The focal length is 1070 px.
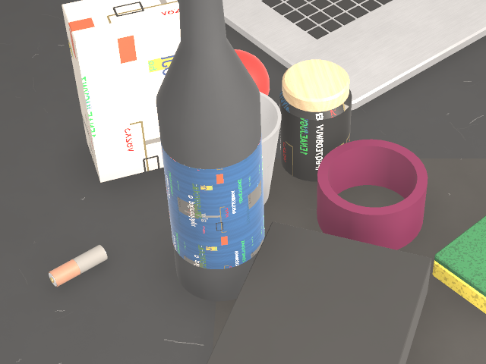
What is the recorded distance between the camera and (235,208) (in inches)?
32.04

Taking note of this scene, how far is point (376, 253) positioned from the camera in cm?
85.8

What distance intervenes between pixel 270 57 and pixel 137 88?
0.228 metres

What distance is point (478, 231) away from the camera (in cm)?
89.5

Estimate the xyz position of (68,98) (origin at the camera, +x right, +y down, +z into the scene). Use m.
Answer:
(-0.176, -0.085, 1.082)

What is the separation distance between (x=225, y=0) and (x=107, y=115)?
11.46 inches

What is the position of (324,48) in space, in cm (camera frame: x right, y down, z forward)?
(8.4, -13.8, 110.7)

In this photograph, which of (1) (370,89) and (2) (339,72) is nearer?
(2) (339,72)

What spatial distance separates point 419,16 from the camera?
1141 millimetres

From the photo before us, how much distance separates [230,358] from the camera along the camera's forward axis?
0.789m

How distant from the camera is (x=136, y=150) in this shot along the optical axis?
97.8 cm

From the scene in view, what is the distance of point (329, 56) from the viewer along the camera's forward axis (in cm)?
109.7

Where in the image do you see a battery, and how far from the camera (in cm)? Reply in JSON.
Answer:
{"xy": [77, 265], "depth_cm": 90.2}

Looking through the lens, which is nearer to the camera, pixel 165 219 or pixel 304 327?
pixel 304 327

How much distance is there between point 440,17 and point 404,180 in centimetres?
26.6

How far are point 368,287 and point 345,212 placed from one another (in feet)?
0.268

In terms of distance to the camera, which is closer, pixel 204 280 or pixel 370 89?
pixel 204 280

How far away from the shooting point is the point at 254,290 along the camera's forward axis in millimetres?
835
